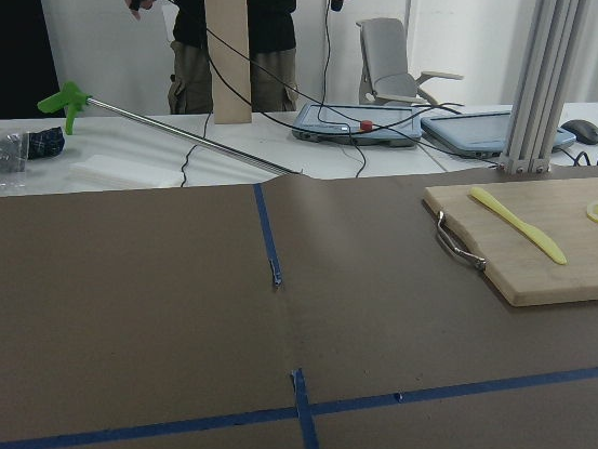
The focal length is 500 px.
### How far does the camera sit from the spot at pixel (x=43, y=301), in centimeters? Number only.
47.1

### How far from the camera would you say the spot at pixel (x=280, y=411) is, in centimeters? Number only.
36.0

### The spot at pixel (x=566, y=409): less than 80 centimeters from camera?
yep

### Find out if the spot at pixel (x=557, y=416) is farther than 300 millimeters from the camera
yep

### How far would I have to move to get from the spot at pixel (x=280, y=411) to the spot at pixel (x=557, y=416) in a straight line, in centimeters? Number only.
20.0

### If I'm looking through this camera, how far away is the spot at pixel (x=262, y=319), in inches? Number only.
17.7

